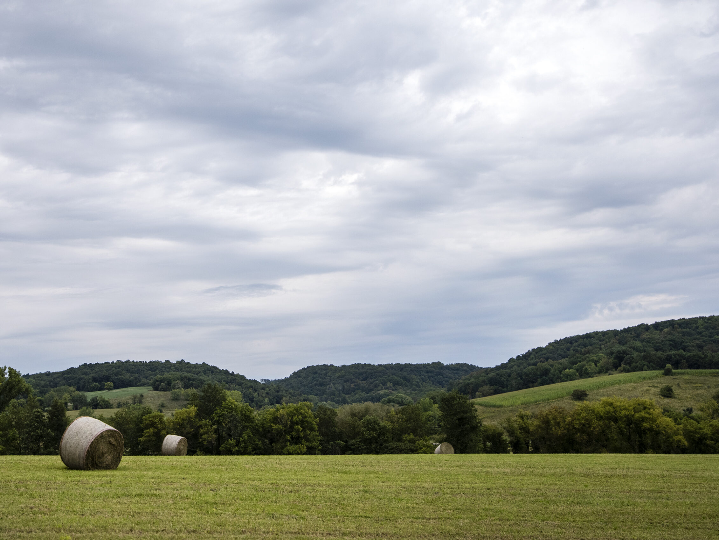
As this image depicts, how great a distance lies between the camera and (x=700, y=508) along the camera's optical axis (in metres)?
14.2

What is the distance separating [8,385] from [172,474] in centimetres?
5337

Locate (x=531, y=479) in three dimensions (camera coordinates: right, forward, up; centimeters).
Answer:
(639, 1946, -780)

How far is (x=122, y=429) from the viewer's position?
203 ft

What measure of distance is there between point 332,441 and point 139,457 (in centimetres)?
4150

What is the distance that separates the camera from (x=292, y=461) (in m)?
27.4

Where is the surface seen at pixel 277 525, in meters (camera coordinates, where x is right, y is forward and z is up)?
(-1.75, 11.08, -5.42)

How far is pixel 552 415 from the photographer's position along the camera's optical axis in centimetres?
5331

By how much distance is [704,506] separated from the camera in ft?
47.8

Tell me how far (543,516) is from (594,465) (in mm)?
15147

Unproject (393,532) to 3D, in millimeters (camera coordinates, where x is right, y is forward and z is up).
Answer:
(699, 10842, -5445)

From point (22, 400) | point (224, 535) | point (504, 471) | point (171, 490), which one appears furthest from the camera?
point (22, 400)

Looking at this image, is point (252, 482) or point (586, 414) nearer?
point (252, 482)

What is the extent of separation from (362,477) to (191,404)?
143 ft

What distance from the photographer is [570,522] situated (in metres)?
12.2

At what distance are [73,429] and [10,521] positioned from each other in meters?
9.81

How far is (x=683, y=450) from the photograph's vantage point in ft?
168

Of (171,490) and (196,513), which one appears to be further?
(171,490)

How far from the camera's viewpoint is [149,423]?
178ft

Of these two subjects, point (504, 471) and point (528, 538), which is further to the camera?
point (504, 471)

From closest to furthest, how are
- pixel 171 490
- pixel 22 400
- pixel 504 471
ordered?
pixel 171 490 < pixel 504 471 < pixel 22 400

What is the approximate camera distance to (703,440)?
5117 centimetres

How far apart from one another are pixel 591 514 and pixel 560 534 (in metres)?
2.67
